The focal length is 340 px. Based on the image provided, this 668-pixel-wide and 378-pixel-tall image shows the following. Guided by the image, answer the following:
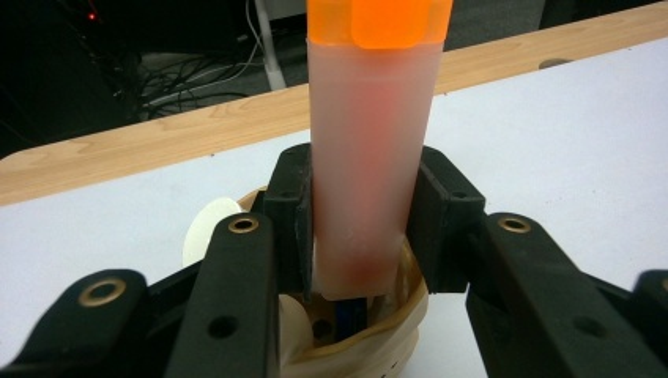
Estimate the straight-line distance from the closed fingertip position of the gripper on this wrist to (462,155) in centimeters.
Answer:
16.0

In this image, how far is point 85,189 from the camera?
25.0 cm

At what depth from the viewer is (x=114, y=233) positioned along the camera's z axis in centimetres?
22.0

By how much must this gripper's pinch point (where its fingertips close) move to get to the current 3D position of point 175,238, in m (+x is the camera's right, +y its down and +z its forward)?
(-0.109, 0.029, 0.102)

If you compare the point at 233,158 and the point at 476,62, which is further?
the point at 476,62

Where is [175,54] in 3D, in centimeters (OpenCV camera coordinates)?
(-79.5, -68.1, 170.9)

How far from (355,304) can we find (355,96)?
0.063 m

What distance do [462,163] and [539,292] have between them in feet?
0.648

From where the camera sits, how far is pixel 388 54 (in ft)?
0.204

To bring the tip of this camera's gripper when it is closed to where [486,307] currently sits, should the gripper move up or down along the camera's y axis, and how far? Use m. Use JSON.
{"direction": "down", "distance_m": 0.023}

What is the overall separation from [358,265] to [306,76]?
1.609m

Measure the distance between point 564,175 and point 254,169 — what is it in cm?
21.3

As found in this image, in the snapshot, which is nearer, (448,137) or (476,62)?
(448,137)

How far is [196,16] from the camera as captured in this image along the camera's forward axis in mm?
1488

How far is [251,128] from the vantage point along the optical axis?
311 millimetres

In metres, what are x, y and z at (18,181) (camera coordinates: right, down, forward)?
(-0.262, -0.006, 0.282)

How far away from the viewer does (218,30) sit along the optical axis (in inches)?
60.10

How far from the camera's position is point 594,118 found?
0.863ft

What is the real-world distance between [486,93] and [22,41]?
51.77 inches

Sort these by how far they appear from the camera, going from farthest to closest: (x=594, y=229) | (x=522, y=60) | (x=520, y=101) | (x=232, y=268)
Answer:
(x=522, y=60)
(x=520, y=101)
(x=594, y=229)
(x=232, y=268)

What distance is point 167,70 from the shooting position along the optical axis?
173.0 cm

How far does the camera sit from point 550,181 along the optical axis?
22.4 cm

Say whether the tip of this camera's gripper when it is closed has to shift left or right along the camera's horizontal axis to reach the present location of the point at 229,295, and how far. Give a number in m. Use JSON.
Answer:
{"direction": "left", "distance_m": 0.027}

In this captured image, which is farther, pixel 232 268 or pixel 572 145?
pixel 572 145

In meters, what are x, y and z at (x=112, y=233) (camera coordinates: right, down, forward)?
(-0.143, 0.029, 0.220)

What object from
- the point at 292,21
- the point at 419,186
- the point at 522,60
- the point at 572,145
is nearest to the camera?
the point at 419,186

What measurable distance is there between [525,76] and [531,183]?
0.446ft
